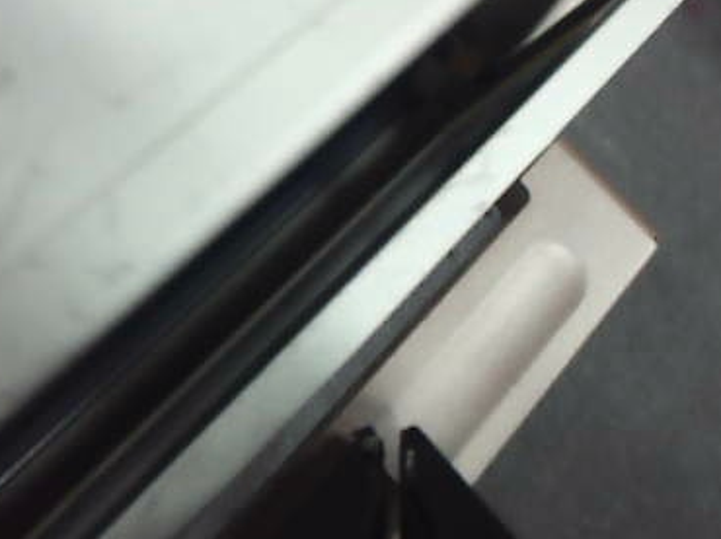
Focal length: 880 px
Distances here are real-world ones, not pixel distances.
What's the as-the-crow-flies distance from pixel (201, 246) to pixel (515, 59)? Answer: My estimate is 0.059 meters.
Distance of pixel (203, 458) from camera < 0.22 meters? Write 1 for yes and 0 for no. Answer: 1
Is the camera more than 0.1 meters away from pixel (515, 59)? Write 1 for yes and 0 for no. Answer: 1
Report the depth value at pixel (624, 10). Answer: Roughly 0.115 meters.
